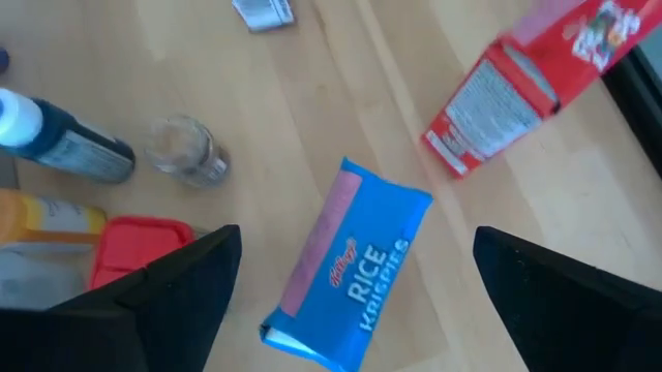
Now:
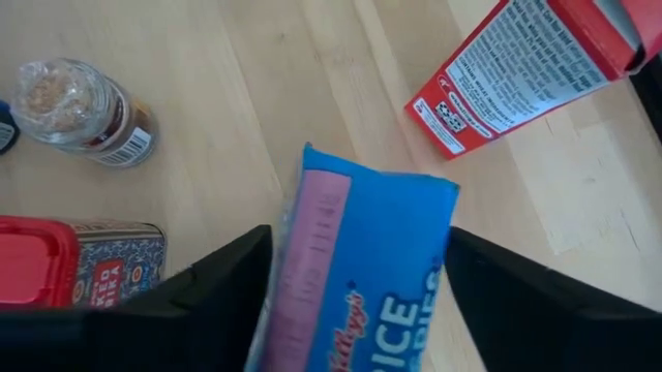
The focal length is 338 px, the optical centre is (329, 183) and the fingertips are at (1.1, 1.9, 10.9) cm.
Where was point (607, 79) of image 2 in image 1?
[541, 120]
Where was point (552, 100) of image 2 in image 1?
[514, 133]
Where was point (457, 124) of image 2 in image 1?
[458, 150]
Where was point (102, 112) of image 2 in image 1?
[200, 149]
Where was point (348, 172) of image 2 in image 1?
[362, 174]
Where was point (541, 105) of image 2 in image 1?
[509, 136]
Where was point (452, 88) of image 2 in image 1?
[451, 123]
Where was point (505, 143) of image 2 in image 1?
[506, 164]
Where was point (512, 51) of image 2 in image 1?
[483, 100]
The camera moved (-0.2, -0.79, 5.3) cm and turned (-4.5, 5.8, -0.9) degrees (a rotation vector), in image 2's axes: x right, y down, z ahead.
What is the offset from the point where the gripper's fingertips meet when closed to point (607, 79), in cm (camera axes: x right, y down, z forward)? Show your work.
In image 1: (541, 120)
Lens distortion: small
Corrected for the turn = (541, 120) rotated by (4.5, -5.8, 0.9) degrees = (500, 99)
Disparity in x = 500 - 607 = -107 px
Pixels from centre = 500 - 329 = 171 px
Depth = (focal length * move right - pixels from centre * move ahead) / disparity = (338 * (-0.2) - 171 * 5.3) / (-107) = (-67.6 - 906.3) / (-107) = -973.9 / (-107) = 9.1 cm
Right of the camera: about 7.6 cm
Down from the camera: about -2.9 cm
Offset = (right, down, depth) - fingertips = (7.6, -2.9, 9.1) - (1.1, 1.9, 10.9) = (6.5, -4.8, -1.8) cm
Between the fingers? no
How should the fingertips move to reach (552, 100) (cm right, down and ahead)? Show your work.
In image 1: (514, 133)
Lens distortion: small
Corrected for the turn = (514, 133) rotated by (4.5, -5.8, 0.9) degrees = (475, 111)
Disparity in x = 475 - 552 = -77 px
Pixels from centre = 475 - 329 = 146 px
Depth = (focal length * move right - pixels from centre * move ahead) / disparity = (338 * (-0.2) - 146 * 5.3) / (-77) = (-67.6 - 773.8) / (-77) = -841.4 / (-77) = 10.9 cm
Right of the camera = (x - centre x) * depth / focal length = (552 - 329) * 10.9 / 338 = 7.2 cm
Down from the camera = (y - centre y) * depth / focal length = (100 - 183) * 10.9 / 338 = -2.7 cm
Offset = (right, down, depth) - fingertips = (7.2, -2.7, 10.9) - (1.1, 1.9, 10.9) = (6.1, -4.6, 0.0) cm
Between the fingers? no
